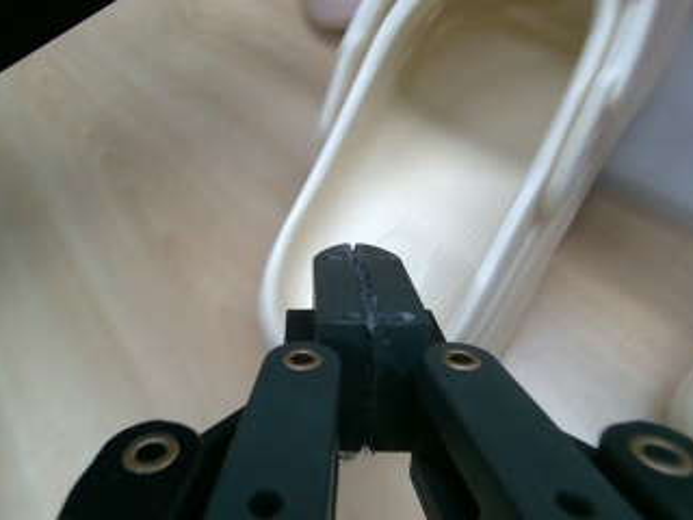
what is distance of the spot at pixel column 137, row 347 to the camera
Roughly 21.3 cm
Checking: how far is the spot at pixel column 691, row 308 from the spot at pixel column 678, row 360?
Roughly 2.2 cm
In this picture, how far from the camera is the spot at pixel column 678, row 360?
Roughly 17.4 cm
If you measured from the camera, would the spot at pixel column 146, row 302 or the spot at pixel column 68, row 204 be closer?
The spot at pixel column 146, row 302
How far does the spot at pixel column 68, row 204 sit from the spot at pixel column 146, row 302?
Roughly 9.8 cm
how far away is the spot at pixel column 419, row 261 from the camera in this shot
Roughly 19.4 cm
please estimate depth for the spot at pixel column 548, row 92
Roughly 20.0 cm
